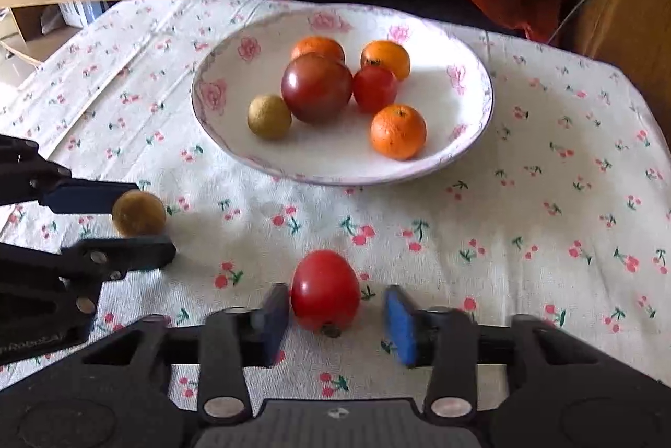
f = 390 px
(1) Holding the camera still, in which sideways direction must the plate seen at (447, 87) be moved to be centred in the image?
Solution: Left.
(2) In terms of width, is the small orange seen at (398, 127) smaller than 0.6 inches?
Solution: No.
(3) Hey, how would you shift the small orange seen at (398, 127) so it ends up where the red tomato seen at (375, 84) is? Use the camera's left/right, up/down and forward/back.
Solution: Left: 0.4 inches, up: 1.2 inches, forward: 1.0 inches.
